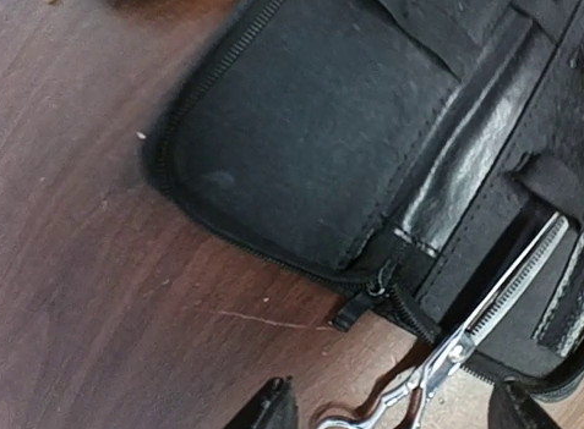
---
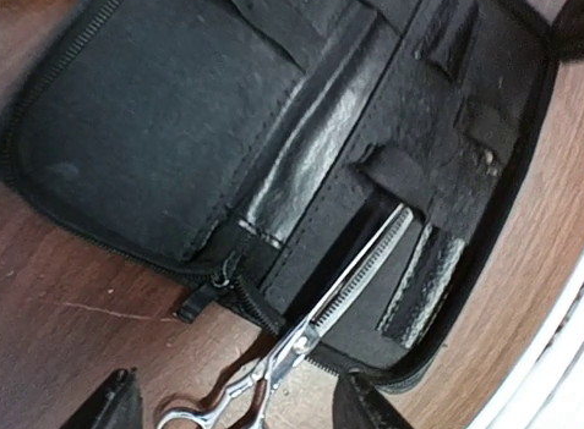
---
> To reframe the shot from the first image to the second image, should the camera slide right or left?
right
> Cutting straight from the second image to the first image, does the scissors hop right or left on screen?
right
